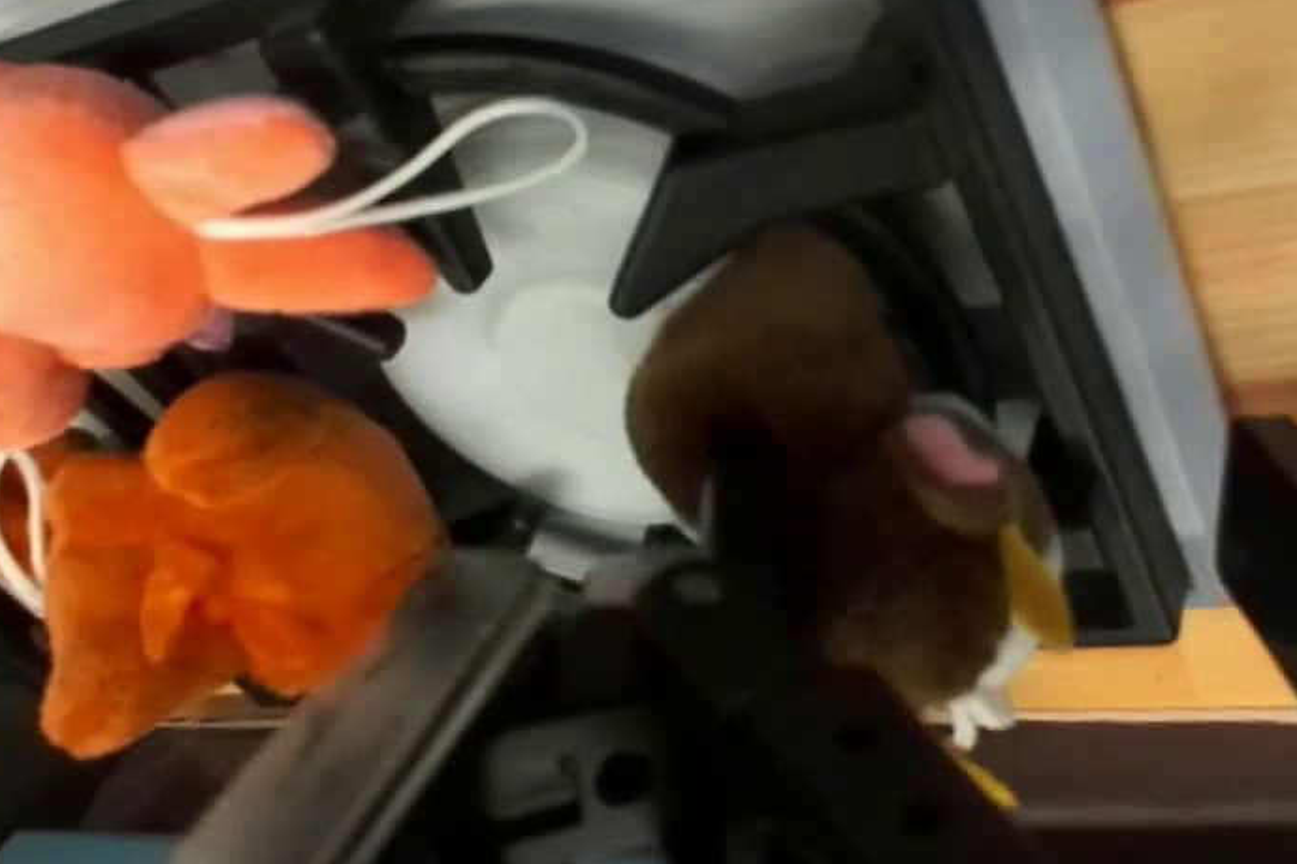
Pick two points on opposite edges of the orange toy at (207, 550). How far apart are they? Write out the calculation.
True span ≈ 5.5 cm
Opposite edges: (43, 601), (421, 484)
Span in pixels = √((421 − 43)² + (601 − 484)²) = 396 px
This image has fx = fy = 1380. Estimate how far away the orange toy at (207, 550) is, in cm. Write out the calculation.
Distance from the camera = focal length × true span / span in pixels = 1380 × 5.5 / 396 = 19.2 cm
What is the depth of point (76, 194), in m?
0.154
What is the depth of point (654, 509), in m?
0.219
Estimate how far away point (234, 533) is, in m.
0.190
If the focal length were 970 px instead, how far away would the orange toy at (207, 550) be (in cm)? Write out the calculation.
Distance from the camera = focal length × true span / span in pixels = 970 × 5.5 / 396 = 13.5 cm
